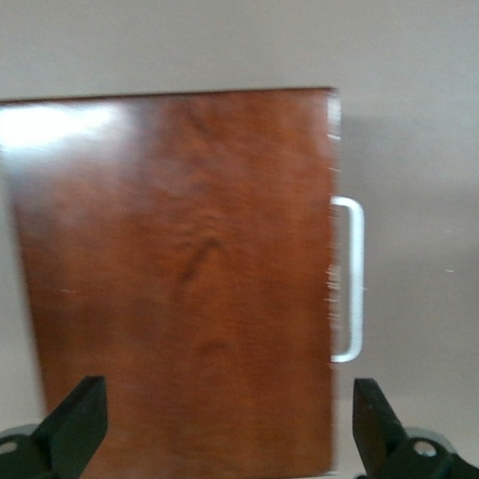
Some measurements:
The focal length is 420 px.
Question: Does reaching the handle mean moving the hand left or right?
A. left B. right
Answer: B

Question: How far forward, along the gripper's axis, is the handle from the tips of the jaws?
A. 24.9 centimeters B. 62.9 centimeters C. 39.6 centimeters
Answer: C

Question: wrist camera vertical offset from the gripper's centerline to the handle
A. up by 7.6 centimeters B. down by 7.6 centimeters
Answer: A

